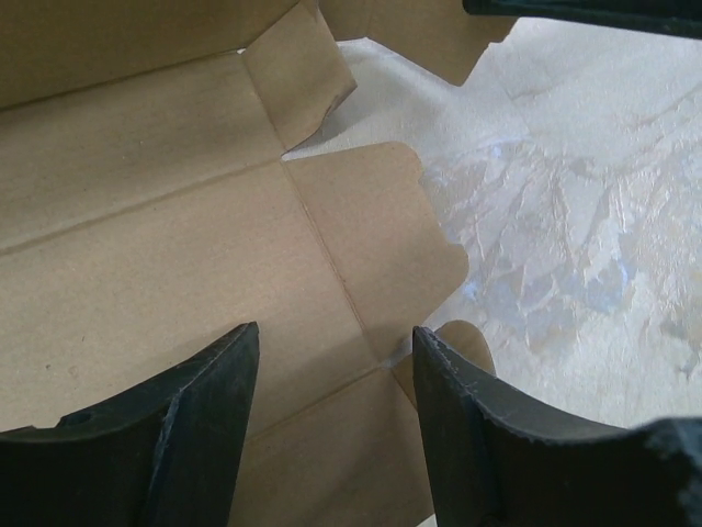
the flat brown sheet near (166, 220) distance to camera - 154 millimetres.
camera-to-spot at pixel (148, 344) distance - 143 millimetres.
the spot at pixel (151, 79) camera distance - 163 millimetres.
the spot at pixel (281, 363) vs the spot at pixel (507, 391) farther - The spot at pixel (281, 363).
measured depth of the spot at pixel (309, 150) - 173 millimetres.
